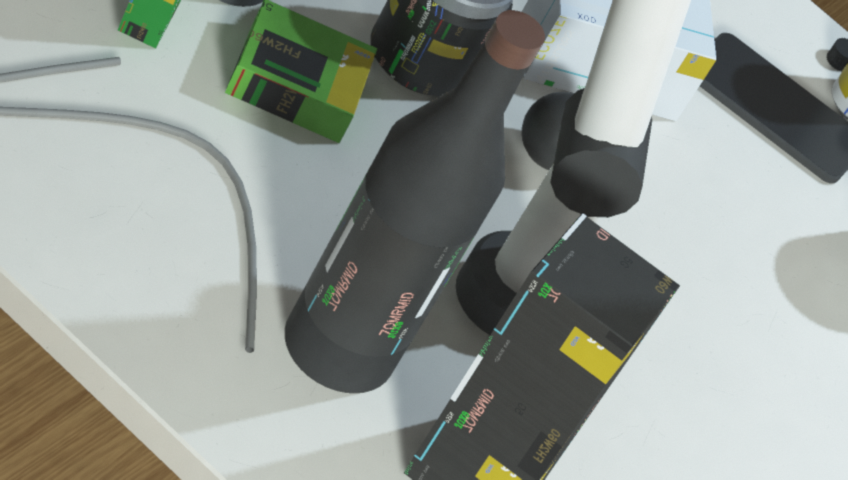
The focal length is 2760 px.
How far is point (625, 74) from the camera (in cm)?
166.2
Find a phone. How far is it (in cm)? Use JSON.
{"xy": [778, 108], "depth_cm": 207.3}
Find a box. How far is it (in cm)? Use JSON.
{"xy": [301, 71], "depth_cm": 187.5}
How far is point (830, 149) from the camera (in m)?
2.064
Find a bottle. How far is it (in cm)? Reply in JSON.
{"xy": [411, 221], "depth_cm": 162.8}
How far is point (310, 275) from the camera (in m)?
1.799
